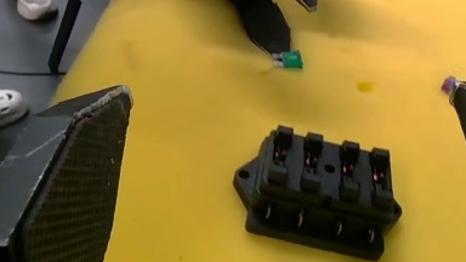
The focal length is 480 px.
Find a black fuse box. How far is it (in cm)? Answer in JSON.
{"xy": [314, 192], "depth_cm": 21.1}
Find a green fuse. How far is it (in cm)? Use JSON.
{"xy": [290, 58], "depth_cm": 32.1}
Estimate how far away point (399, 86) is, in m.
0.32
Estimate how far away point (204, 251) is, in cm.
21.1
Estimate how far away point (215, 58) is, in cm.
31.3
